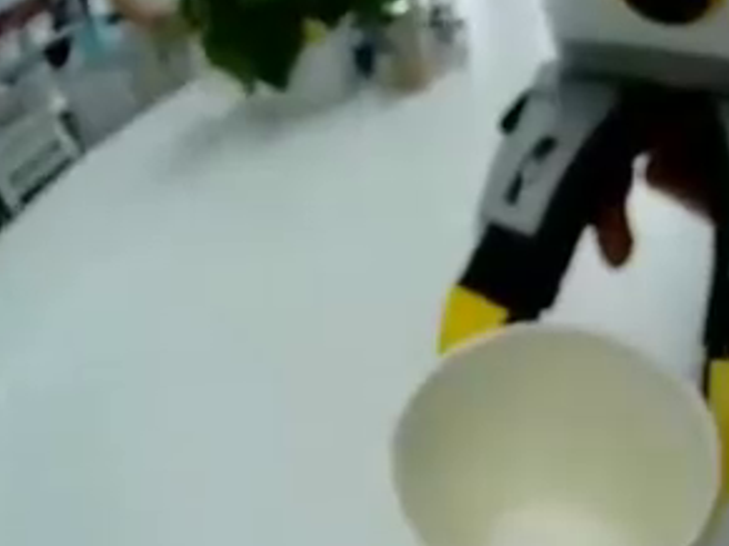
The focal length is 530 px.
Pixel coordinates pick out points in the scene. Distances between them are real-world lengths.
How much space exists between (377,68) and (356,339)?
53.5cm

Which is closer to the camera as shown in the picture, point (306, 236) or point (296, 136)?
point (306, 236)

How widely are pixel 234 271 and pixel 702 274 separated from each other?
368 millimetres

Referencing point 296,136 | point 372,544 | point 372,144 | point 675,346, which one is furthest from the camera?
point 296,136

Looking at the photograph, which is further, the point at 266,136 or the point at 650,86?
the point at 266,136

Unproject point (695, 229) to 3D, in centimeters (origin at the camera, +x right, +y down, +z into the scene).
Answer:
(24.0, -3.9, 34.0)

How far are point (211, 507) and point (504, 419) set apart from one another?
209 millimetres

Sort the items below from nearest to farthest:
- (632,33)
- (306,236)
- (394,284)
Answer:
(632,33)
(394,284)
(306,236)

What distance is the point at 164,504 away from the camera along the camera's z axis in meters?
0.282

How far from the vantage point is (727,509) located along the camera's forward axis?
0.179 meters

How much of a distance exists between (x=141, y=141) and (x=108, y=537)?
0.847 metres

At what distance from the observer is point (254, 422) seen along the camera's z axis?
12.27 inches

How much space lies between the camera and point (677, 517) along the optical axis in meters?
0.097

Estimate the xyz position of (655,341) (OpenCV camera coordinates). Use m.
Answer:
(0.164, 0.038, 0.269)

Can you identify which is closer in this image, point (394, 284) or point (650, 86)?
point (650, 86)

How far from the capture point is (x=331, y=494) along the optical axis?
25.6cm

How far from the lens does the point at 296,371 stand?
334 mm

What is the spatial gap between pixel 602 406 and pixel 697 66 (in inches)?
4.01

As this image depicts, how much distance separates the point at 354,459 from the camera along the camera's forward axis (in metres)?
0.269

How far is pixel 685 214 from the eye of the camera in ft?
1.172

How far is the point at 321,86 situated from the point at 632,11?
66.5 centimetres

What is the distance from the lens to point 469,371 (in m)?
0.131

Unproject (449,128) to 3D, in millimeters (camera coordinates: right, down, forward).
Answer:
(89, -162, 583)
